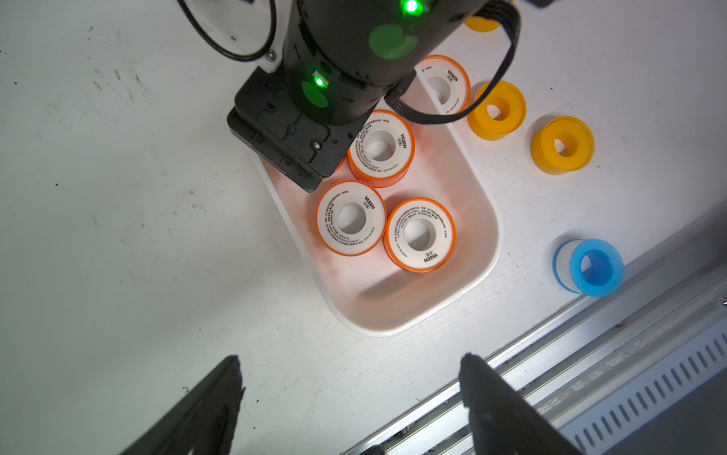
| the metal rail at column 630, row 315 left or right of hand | right |
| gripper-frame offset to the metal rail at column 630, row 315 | right 29.0 cm, down 11.6 cm, forward 13.9 cm |
